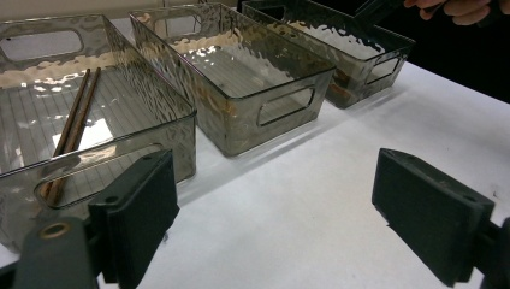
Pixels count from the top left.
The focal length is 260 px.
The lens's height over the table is two hundred four millimetres.
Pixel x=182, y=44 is sixteen millimetres above the table.
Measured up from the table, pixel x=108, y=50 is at twenty-nine millimetres.
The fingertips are one hundred twenty-four millimetres off the table.
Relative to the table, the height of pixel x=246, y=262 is zero millimetres.
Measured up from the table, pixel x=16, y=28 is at seventy millimetres.
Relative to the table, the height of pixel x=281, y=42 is sixty-nine millimetres.
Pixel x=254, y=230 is zero millimetres above the table.
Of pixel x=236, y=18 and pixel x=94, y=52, pixel x=236, y=18 is higher.
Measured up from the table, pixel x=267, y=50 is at forty-seven millimetres.
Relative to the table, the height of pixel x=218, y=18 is fifty-three millimetres.
